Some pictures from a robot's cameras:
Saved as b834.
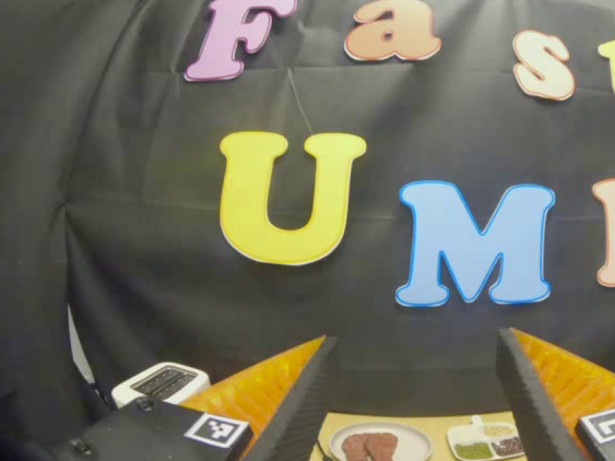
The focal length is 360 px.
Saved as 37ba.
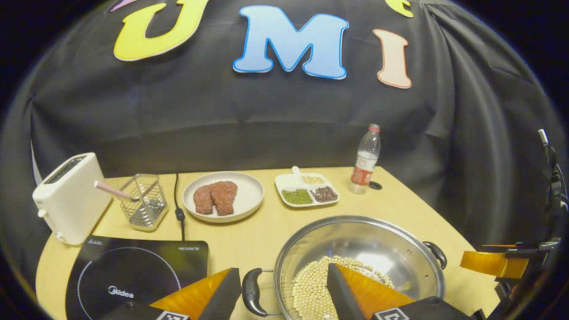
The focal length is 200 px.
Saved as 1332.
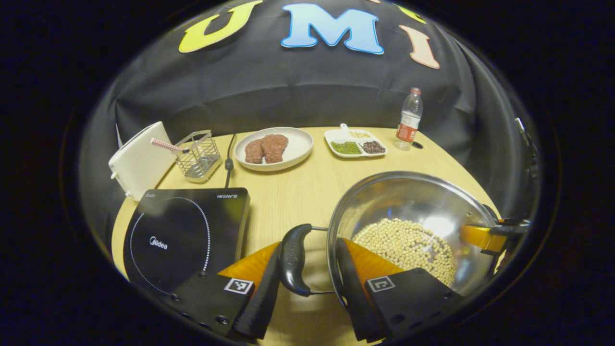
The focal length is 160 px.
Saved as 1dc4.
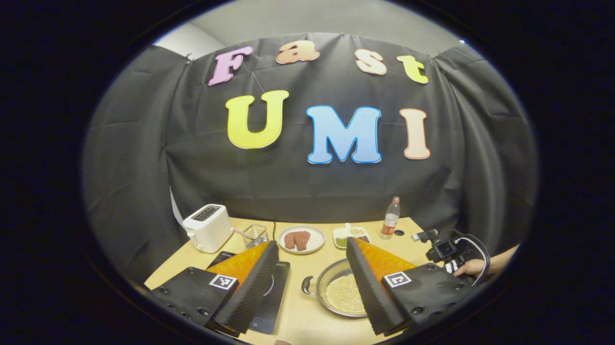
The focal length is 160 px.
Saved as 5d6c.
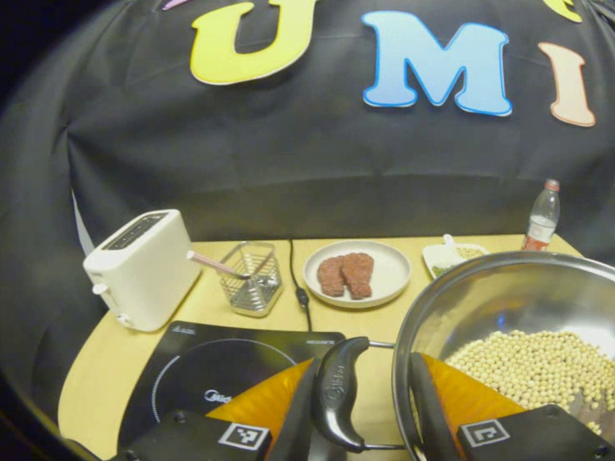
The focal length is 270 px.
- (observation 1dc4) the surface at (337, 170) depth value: 75.8 centimeters
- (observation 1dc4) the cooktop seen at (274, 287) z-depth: 34.9 centimeters
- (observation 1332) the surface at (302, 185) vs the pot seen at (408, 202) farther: the surface at (302, 185)
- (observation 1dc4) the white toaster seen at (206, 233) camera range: 50.4 centimeters
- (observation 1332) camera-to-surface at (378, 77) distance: 40.5 centimeters
